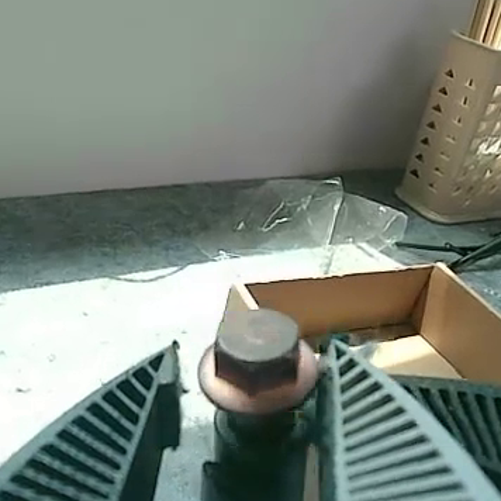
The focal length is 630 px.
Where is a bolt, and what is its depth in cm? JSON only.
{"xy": [256, 346], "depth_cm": 11.7}
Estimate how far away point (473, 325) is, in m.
0.385
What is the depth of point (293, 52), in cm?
54.3
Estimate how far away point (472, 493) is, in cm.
8.7
